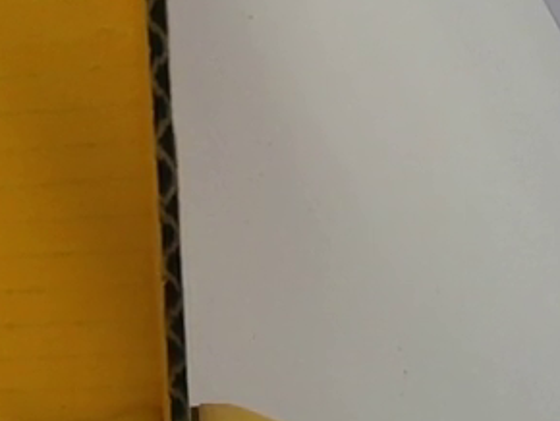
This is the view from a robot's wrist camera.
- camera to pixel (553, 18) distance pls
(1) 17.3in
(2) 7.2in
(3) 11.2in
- (1) 17.3in
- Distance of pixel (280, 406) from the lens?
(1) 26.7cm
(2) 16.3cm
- (1) 26.7cm
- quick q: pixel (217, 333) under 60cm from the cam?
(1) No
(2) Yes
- (2) Yes
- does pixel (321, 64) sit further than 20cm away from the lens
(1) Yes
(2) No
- (1) Yes
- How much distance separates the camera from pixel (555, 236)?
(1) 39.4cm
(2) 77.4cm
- (1) 39.4cm
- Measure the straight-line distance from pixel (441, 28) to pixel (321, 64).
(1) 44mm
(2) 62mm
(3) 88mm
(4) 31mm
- (3) 88mm
